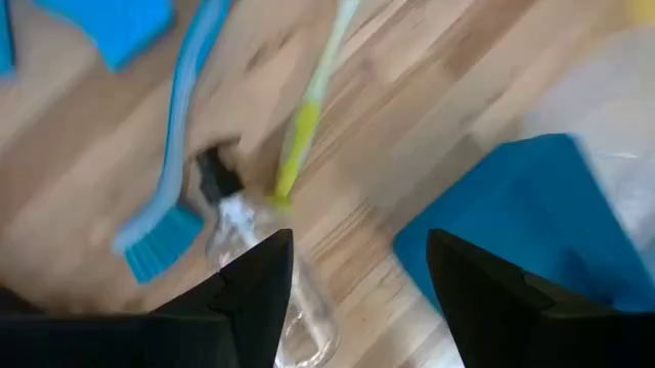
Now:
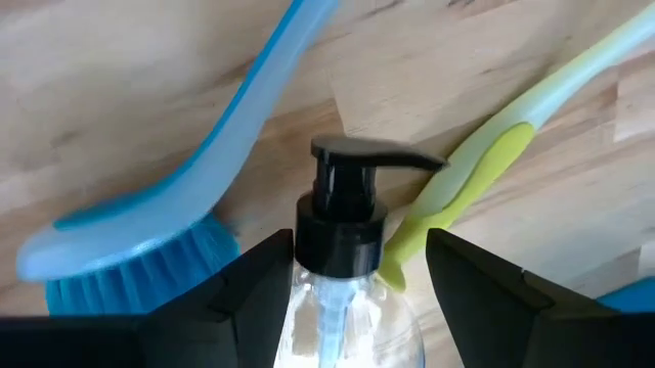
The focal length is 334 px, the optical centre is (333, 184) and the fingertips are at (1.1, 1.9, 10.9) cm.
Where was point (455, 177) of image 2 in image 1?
[292, 141]
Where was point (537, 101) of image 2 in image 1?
[313, 88]
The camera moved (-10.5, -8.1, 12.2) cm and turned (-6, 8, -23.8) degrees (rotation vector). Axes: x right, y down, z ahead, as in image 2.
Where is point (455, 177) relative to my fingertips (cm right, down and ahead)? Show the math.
In image 1: (292, 141)
Lens distortion: small
Corrected for the turn = (292, 141) rotated by (6, -8, 23.8) degrees = (273, 81)
Shift in x = 273 - 455 = -182 px
Pixels from centre = 273 - 333 = -60 px
Depth = (focal length · move right - pixels from centre · move ahead) / shift = (334 · (-10.5) - (-60) · 12.2) / (-182) = (-3507 - (-732)) / (-182) = -2775 / (-182) = 15.2 cm
Right of the camera = (x - centre x) · depth / focal length = (455 - 333) · 15.2 / 334 = 5.6 cm
Down from the camera = (y - centre y) · depth / focal length = (177 - 184) · 15.2 / 334 = -0.3 cm
From the fingertips = (right, down, depth) - fingertips = (5.6, -0.3, 15.2) - (1.1, 1.9, 10.9) = (4.5, -2.2, 4.3) cm
Between the fingers? no
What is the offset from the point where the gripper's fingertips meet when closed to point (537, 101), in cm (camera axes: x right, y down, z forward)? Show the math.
In image 1: (313, 88)
Lens distortion: small
Corrected for the turn = (313, 88) rotated by (6, -8, 23.8) degrees = (315, 39)
Shift in x = 315 - 537 = -222 px
Pixels from centre = 315 - 333 = -18 px
Depth = (focal length · move right - pixels from centre · move ahead) / shift = (334 · (-10.5) - (-18) · 12.2) / (-222) = (-3507 - (-219.6)) / (-222) = -3287.4 / (-222) = 14.8 cm
Right of the camera = (x - centre x) · depth / focal length = (537 - 333) · 14.8 / 334 = 9.0 cm
Down from the camera = (y - centre y) · depth / focal length = (101 - 184) · 14.8 / 334 = -3.7 cm
From the fingertips = (right, down, depth) - fingertips = (9.0, -3.7, 14.8) - (1.1, 1.9, 10.9) = (7.9, -5.6, 3.9) cm
Between the fingers? no
